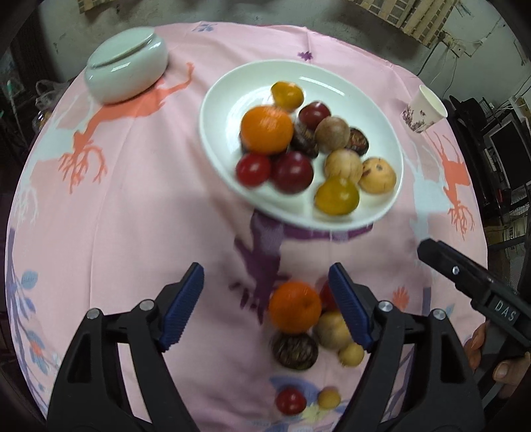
Shove the mandarin at (266,132) away from the paper cup: does it go right or left in this picture? -> Left
If a finger tracing straight across the picture must touch the red cherry tomato at (253,168) before the paper cup, does it start from the left or right? -> Left
